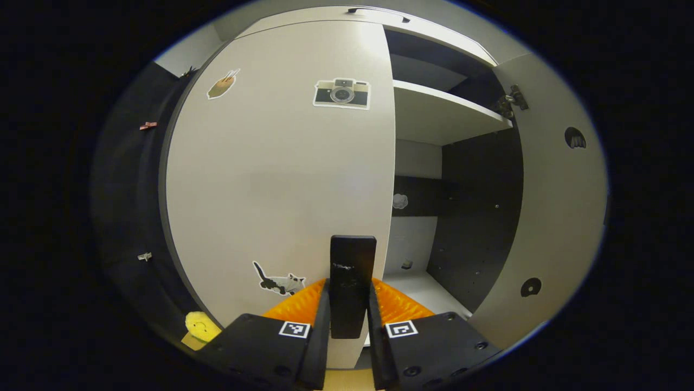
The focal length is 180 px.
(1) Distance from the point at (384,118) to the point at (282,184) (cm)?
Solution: 10.7 centimetres
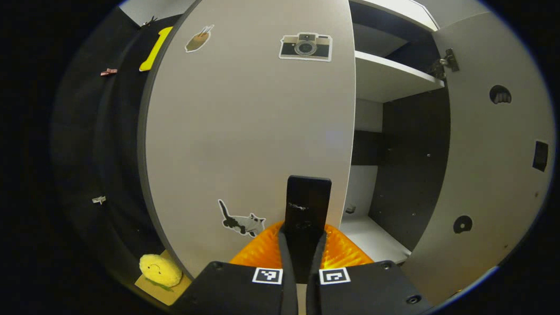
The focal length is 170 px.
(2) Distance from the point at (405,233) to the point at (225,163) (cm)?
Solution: 44.0 centimetres
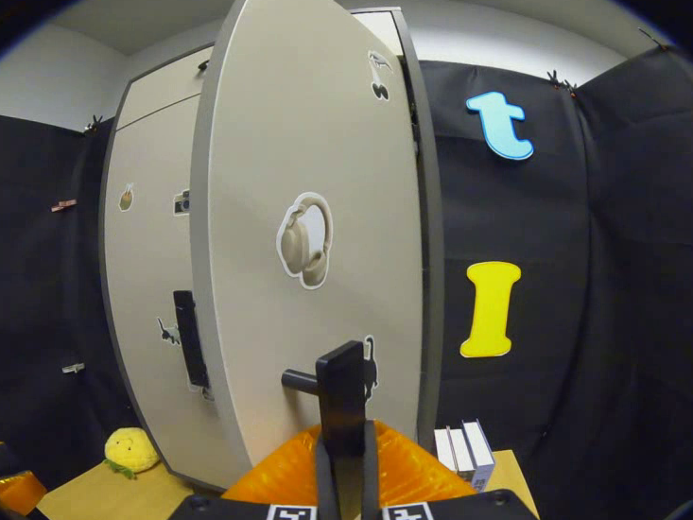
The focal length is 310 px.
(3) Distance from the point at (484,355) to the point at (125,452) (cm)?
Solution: 92.5 centimetres
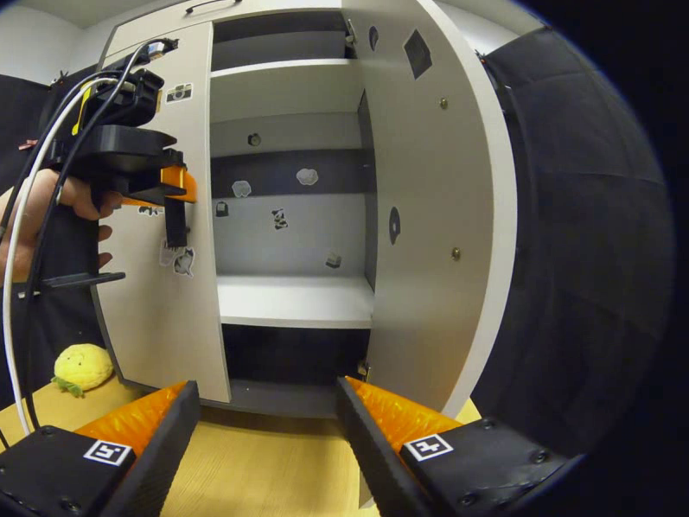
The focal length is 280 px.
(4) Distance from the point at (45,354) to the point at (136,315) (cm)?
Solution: 89.2 centimetres
